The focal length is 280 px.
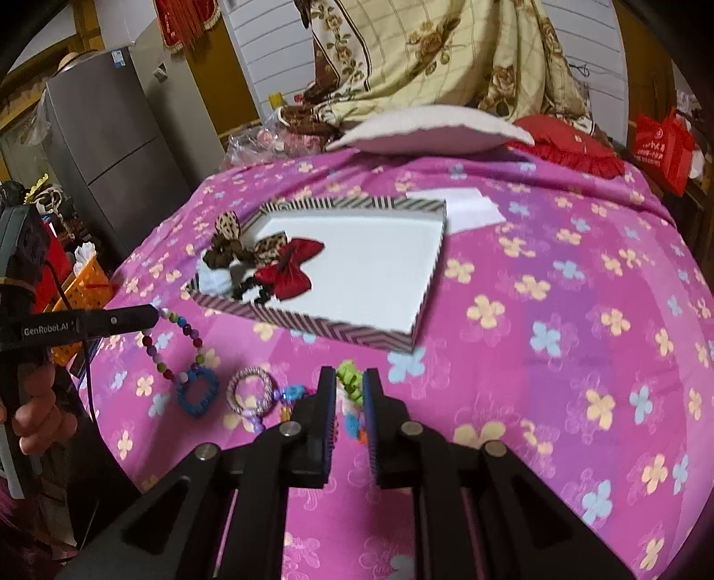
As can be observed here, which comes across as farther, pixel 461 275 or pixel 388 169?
pixel 388 169

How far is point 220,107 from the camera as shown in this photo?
1.10 meters

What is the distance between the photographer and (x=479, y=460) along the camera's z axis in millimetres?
62

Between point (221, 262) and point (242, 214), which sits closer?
point (221, 262)

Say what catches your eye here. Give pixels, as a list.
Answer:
- bead necklace [178,343]

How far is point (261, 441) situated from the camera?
6.9 cm

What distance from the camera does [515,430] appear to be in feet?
0.56

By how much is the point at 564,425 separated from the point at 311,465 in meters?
0.22

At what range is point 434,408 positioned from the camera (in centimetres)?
20.6

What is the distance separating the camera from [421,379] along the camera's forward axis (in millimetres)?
227

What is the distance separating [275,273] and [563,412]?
1.164 ft

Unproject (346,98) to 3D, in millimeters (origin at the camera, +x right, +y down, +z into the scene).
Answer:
(6, -762, 796)

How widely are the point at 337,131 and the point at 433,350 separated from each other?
2.985 feet

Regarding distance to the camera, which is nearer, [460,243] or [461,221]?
[460,243]

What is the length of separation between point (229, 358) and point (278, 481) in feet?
0.89

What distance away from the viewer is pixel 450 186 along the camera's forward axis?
1.444ft

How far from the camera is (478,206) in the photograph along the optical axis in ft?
1.20

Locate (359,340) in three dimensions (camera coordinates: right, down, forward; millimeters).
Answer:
(14, 34, 259)
